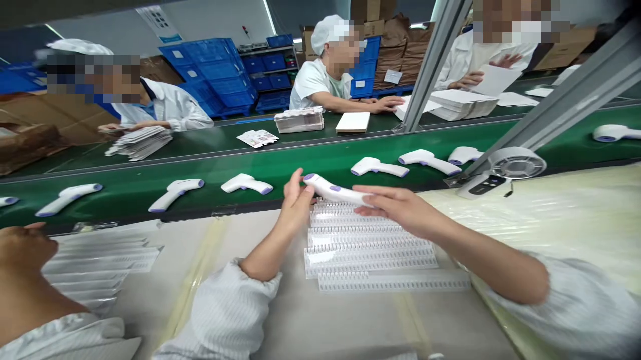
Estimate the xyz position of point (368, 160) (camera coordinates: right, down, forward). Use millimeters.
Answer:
(131, -66, 471)

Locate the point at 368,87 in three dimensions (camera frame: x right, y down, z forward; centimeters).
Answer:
(68.3, -190.4, 249.9)

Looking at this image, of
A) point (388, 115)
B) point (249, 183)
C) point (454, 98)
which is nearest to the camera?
point (249, 183)

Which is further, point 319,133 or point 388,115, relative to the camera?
point 388,115

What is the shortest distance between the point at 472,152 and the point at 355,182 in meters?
0.356

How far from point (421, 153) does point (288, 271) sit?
20.15 inches

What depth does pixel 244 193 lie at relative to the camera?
0.471m

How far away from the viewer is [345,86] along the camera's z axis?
0.971 m

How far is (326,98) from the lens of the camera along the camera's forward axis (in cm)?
77.0

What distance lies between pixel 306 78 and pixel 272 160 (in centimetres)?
62.0

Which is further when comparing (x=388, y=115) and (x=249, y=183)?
(x=388, y=115)

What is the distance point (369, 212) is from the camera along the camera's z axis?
10.63 inches

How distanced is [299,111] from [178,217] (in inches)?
24.76

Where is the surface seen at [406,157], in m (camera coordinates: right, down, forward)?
(0.243, -0.078, 0.465)

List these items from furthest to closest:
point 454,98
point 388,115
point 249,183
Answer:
1. point 388,115
2. point 454,98
3. point 249,183

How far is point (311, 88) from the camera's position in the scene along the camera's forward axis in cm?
78.8

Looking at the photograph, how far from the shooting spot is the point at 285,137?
26.69 inches

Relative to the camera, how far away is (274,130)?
2.440ft

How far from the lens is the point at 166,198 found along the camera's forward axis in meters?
0.453

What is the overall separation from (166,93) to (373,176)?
1.218 m

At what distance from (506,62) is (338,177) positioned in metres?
1.077

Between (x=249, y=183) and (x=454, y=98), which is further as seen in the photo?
(x=454, y=98)

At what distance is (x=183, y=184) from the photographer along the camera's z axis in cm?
49.0
